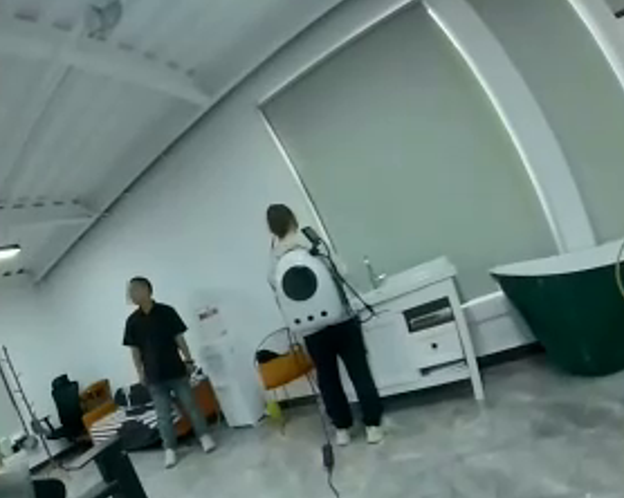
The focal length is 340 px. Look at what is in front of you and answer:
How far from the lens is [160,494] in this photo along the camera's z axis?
1.823 metres

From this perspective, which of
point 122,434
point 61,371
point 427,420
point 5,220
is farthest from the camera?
point 61,371

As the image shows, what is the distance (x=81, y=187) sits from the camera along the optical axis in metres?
3.119

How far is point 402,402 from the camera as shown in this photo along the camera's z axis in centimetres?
242.3

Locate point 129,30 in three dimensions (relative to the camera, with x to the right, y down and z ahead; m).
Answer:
(-1.000, -1.495, 1.917)

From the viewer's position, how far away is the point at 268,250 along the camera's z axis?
3.118 metres

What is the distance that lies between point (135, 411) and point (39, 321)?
2236 mm

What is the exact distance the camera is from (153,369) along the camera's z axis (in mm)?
2450

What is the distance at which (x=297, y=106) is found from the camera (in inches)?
119.44

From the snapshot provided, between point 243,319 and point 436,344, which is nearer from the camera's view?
point 436,344

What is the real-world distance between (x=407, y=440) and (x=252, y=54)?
9.555ft

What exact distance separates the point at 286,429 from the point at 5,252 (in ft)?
10.506

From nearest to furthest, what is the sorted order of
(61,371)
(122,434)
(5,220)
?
(5,220) → (122,434) → (61,371)

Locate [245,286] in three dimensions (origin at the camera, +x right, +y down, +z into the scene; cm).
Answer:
(-59.7, 33.4, 318.1)

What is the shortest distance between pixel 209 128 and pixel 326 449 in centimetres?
286.4

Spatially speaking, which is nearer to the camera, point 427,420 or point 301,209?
point 427,420

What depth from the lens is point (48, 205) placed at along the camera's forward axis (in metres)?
2.929

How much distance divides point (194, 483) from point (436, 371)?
1805 mm

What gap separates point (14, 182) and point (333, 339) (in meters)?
2.957

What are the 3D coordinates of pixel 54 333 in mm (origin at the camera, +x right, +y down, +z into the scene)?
(-3707, 1115, 3909)

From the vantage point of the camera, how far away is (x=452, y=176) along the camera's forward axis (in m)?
2.707

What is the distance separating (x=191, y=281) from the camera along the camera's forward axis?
3336 mm

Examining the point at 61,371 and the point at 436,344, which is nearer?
the point at 436,344
